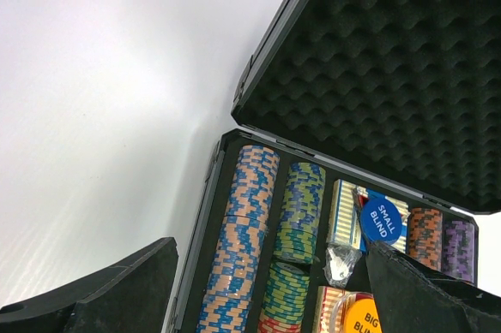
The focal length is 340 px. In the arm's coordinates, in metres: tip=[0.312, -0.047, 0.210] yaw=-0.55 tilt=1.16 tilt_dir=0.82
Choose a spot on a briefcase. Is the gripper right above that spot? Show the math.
Briefcase: at (202, 258)
Spot straight below the gripper: (200, 268)
Offset right in the image ≈ 0.001 m
Offset up in the image ≈ 0.009 m
Image right, in the arm's axes = (cos(yaw), sin(yaw)) = (cos(-0.55), sin(-0.55)) = (0.853, -0.523)
Image up, in the arm's axes = (-sin(yaw), cos(yaw)) = (0.523, 0.853)
Move = offset right × image right + offset up × image up = 0.001 × (0.853, -0.523) + 0.009 × (0.523, 0.853) = (0.006, 0.007) m
Target = tip + move = (0.312, -0.047) + (0.006, 0.007) = (0.318, -0.040) m
Distance to move = √(0.006² + 0.007²) = 0.009 m
Lined up (within 0.02 m)? 0.009 < 0.02, so yes
